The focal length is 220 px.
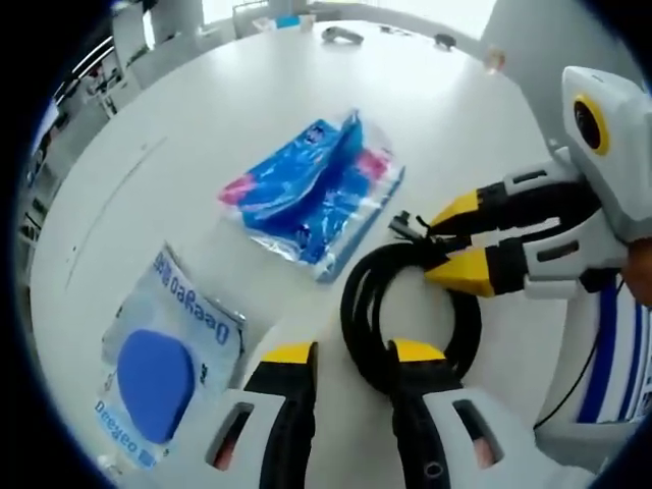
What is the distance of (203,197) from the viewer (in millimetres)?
161

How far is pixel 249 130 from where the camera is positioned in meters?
0.200

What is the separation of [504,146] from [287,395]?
406 millimetres

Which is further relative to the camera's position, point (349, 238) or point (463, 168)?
point (463, 168)

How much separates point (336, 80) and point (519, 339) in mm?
410

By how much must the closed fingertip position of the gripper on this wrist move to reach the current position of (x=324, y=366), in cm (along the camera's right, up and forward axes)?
(-1.1, -2.2, -0.3)

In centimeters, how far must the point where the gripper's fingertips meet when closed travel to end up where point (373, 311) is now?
2.5

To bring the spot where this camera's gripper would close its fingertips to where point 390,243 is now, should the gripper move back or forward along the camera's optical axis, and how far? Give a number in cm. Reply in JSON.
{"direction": "forward", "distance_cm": 3.5}

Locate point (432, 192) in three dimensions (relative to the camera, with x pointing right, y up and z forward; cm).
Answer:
(8.0, 5.4, 18.5)

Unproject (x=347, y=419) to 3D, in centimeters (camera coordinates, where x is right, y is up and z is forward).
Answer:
(0.1, -10.8, 10.8)

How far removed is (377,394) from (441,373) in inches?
2.62

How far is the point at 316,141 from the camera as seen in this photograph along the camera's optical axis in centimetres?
18.4

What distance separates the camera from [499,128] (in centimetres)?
27.7

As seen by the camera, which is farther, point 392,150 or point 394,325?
point 392,150

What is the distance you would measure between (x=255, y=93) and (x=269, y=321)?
12.40 inches

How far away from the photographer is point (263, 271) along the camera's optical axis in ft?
0.466

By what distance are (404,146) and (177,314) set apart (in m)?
0.257

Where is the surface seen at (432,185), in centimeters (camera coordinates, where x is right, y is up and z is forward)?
(8.2, 6.1, 18.8)

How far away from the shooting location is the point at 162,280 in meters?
0.116

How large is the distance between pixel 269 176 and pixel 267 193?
0.062ft

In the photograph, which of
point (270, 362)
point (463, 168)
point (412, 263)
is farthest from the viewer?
point (463, 168)

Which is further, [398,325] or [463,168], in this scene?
[463,168]

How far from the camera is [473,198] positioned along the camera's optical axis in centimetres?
12.5

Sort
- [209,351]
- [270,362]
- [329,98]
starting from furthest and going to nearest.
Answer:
1. [329,98]
2. [209,351]
3. [270,362]

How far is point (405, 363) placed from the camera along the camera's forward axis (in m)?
0.079

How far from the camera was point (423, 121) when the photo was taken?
0.236 metres

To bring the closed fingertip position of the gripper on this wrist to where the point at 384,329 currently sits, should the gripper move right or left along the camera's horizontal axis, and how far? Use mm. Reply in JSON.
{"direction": "right", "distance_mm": 28}
